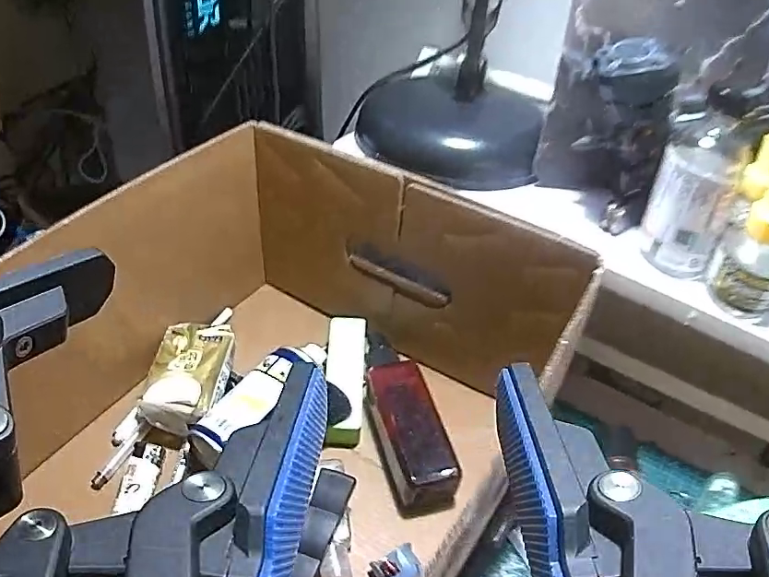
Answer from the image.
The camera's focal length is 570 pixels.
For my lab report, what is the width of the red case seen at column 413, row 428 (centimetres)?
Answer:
4.2cm
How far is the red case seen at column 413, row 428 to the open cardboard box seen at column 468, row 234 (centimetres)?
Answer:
12.5cm
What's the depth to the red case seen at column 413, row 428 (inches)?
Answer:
13.4in
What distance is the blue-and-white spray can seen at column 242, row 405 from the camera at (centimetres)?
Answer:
33.1cm
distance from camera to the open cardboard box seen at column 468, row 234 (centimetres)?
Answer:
34.6cm
